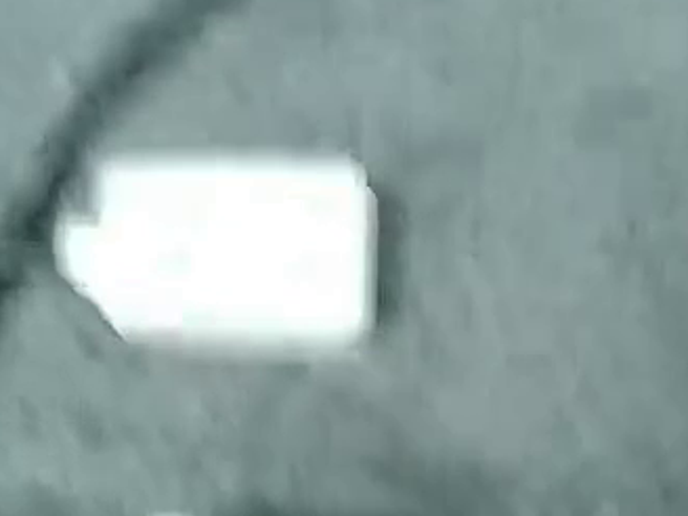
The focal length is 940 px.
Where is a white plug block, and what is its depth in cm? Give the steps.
Position in the image: (212, 252)
Edge pixels: (57, 254), (374, 254)
Span in pixels = 374 − 57 = 317 px
Physical span ≈ 5.8 cm
Distance = focal length × physical span / span in pixels = 940 × 5.8 / 317 = 17.2 cm
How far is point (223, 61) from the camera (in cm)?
19.9
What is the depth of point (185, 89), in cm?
19.8
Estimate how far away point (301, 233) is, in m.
0.168
